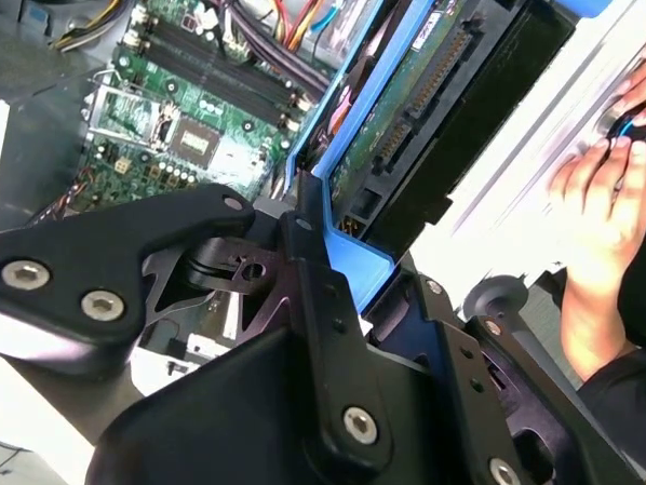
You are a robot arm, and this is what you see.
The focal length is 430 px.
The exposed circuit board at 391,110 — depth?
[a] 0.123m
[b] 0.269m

a

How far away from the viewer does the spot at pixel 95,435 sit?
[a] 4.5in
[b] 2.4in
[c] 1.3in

b

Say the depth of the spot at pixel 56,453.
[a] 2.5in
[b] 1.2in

a

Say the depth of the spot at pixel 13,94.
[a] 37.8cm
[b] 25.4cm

b

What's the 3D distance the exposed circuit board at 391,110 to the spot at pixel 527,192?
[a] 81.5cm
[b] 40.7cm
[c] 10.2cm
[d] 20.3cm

b

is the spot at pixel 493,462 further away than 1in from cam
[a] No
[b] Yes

b

